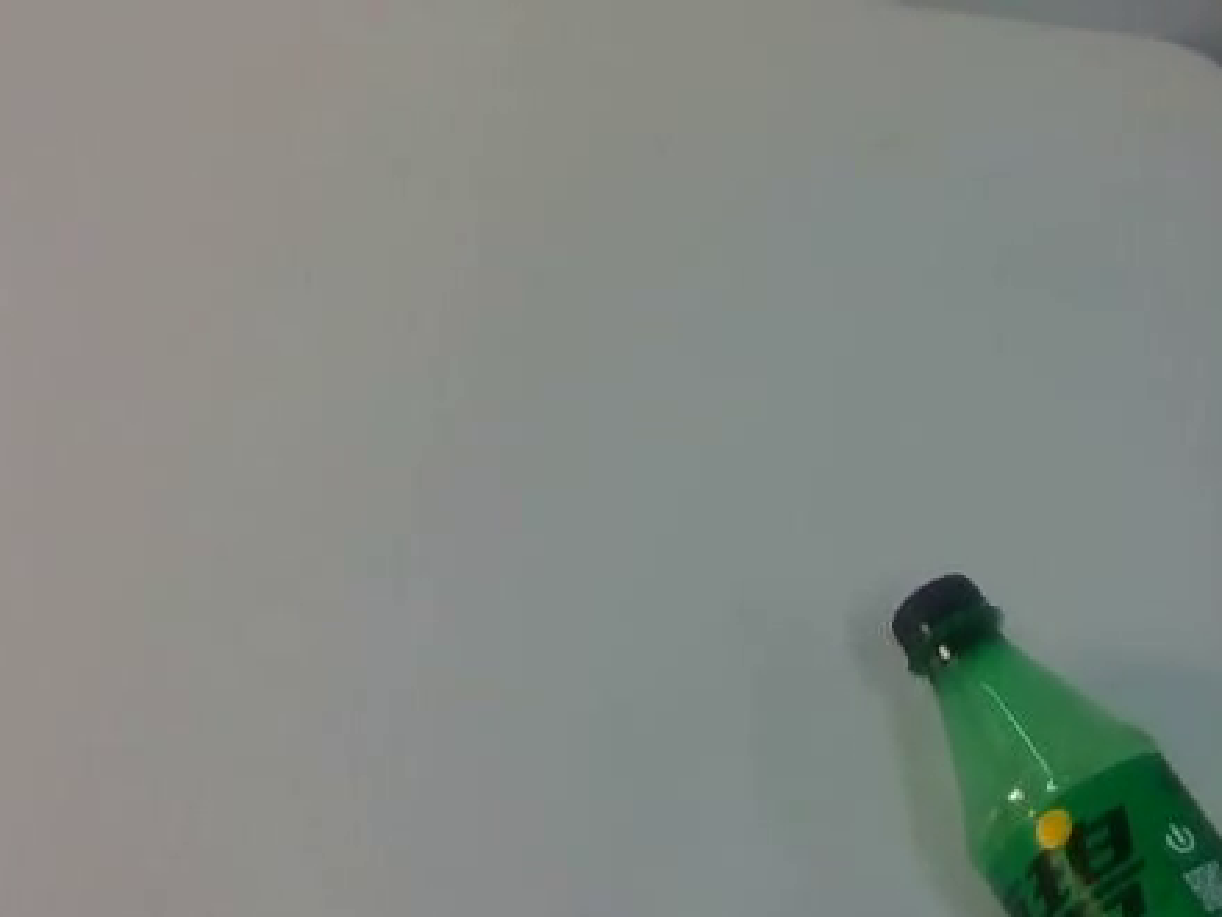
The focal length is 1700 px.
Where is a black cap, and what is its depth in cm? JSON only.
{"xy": [945, 612], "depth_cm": 49.8}
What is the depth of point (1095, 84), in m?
0.69
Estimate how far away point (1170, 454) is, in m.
0.59
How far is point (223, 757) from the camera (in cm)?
48.3
